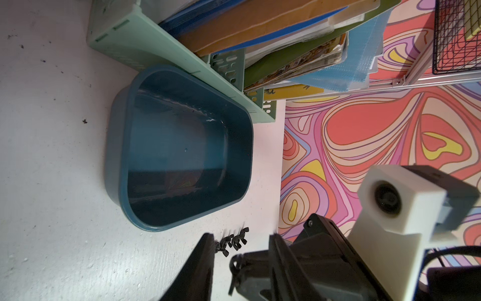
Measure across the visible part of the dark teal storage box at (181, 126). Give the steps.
Actual size ≈ 16.0 cm
Endpoints: (172, 226), (186, 73)
Apparent size = √((186 − 172)² + (226 − 73)²) = 154 px
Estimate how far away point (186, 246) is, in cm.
28.6
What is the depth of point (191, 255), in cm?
7.7
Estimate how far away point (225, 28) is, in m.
0.164
